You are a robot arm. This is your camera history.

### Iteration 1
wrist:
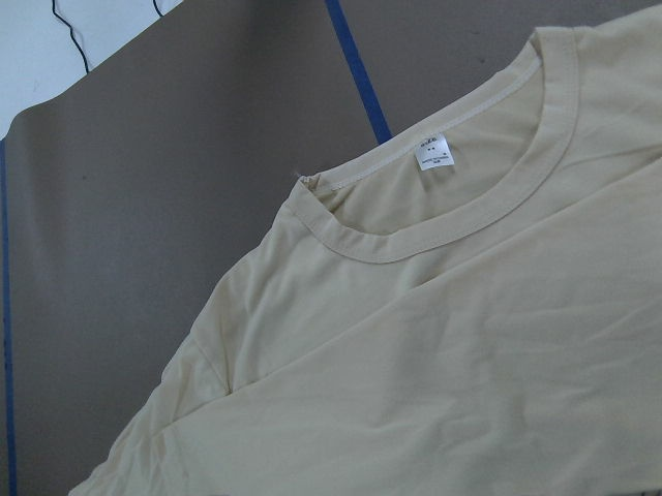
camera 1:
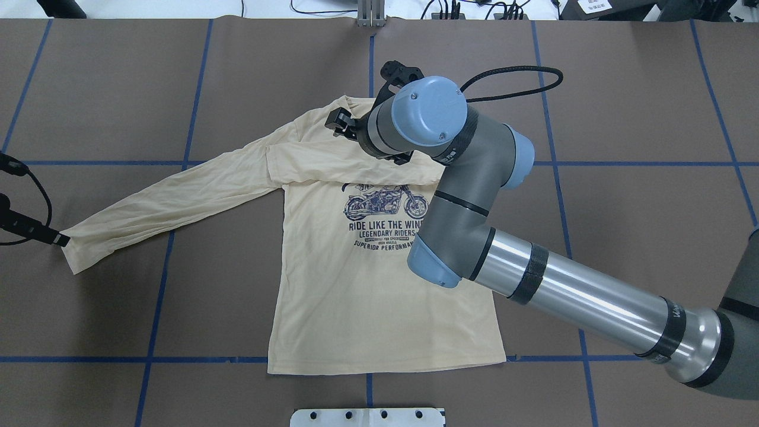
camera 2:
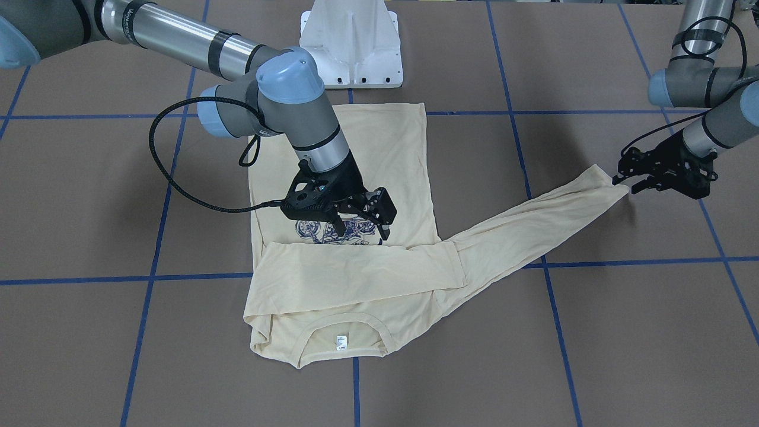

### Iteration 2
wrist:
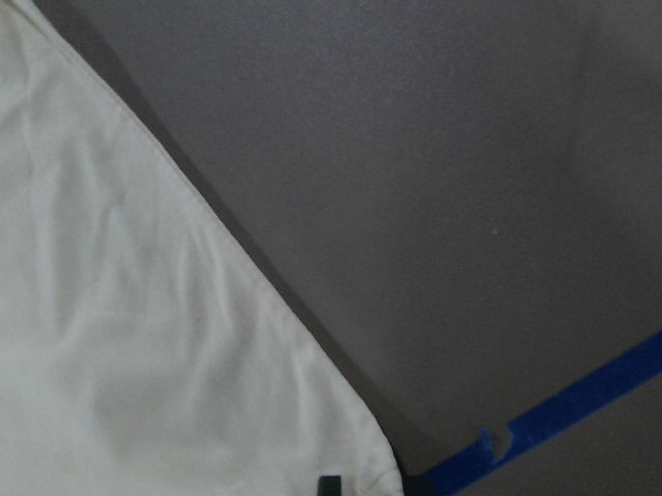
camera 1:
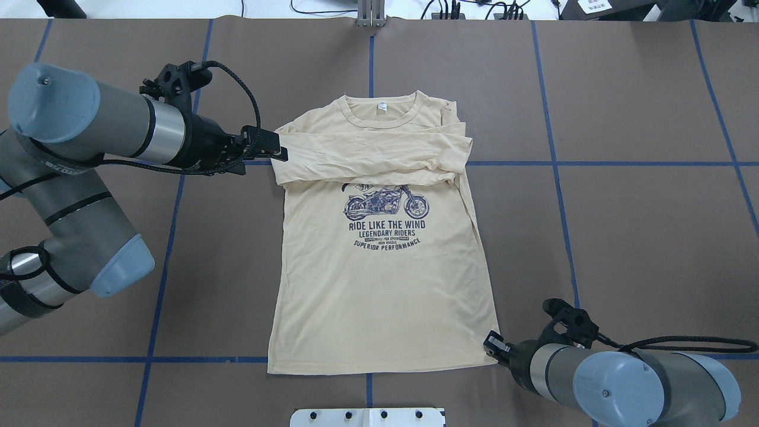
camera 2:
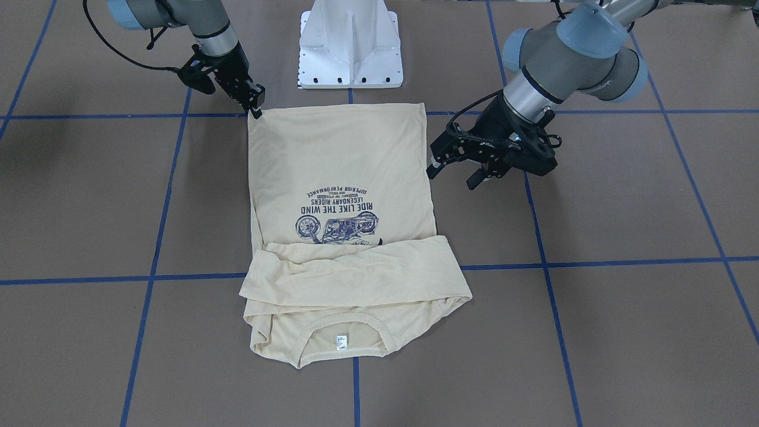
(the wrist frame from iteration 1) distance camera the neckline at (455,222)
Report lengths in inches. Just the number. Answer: 11.1
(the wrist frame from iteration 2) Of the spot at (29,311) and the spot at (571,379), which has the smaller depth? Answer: spot at (571,379)
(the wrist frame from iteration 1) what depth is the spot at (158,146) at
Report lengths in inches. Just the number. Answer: 16.4
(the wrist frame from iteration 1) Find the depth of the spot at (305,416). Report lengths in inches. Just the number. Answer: 11.5
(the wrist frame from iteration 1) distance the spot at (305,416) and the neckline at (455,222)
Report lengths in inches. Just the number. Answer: 5.8
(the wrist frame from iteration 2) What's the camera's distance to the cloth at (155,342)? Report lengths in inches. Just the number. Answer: 7.0
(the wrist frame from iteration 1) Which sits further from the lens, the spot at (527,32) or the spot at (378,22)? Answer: spot at (378,22)
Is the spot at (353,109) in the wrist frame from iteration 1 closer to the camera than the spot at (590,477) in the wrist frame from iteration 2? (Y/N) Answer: N.
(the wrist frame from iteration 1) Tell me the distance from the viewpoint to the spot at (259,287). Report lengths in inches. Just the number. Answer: 13.1
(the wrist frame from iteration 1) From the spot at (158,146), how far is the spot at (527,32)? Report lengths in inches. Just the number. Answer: 11.9
